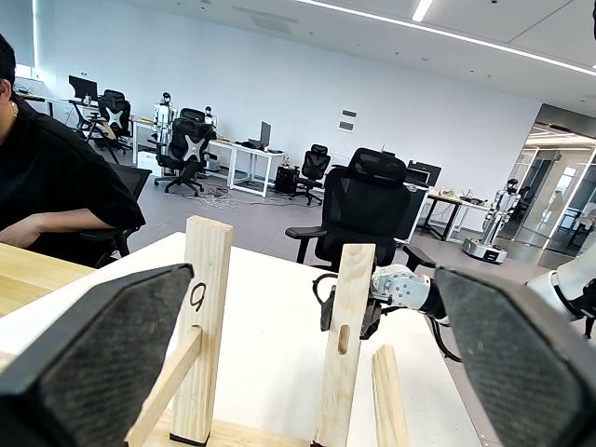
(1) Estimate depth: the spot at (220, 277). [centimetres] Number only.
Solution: 23.4
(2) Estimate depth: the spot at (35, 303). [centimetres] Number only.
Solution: 43.6
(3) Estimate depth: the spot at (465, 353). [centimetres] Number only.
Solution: 7.7
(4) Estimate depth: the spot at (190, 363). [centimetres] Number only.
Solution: 23.7
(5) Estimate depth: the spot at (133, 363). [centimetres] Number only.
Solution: 6.6
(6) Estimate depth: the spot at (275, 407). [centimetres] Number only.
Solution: 36.8
